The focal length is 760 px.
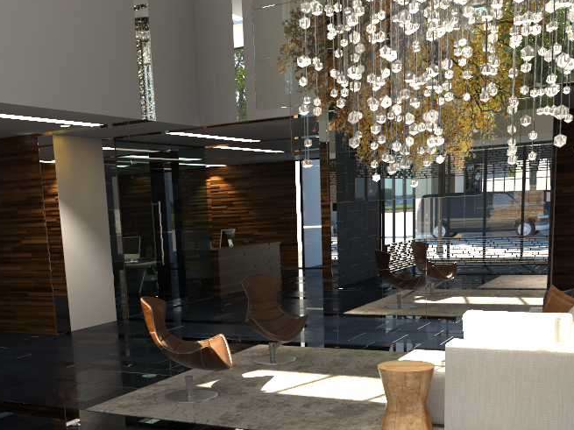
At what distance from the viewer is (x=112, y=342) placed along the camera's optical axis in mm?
9723

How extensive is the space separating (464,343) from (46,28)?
18.7ft

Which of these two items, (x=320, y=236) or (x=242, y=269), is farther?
(x=320, y=236)

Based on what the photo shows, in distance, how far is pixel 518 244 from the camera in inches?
360

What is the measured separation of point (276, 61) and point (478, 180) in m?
2.75

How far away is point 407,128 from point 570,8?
5.76 m

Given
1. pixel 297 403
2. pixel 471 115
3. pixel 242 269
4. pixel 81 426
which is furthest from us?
pixel 242 269

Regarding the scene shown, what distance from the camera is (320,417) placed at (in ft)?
19.0

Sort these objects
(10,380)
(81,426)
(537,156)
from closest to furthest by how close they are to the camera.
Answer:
(81,426), (10,380), (537,156)

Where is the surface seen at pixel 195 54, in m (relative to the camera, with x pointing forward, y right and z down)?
(11.00, -1.27, -2.15)

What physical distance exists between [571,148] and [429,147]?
29.7 feet

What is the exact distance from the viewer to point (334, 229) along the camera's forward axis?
10.2 metres

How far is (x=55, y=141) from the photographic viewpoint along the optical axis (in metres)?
10.9

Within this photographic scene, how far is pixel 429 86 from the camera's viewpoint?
11.0ft

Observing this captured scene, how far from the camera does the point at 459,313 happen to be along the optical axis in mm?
9453

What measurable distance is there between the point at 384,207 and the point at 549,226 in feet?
6.44

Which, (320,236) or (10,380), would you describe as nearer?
(10,380)

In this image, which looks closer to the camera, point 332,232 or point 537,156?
point 537,156

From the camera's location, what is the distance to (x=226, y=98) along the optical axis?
10.8 meters

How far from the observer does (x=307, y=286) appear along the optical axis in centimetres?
1572

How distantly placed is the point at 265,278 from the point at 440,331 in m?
2.54

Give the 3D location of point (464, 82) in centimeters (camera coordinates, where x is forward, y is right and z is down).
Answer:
(849, 183, -132)

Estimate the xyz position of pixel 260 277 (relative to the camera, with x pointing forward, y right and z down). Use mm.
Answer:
(8483, -291, 689)
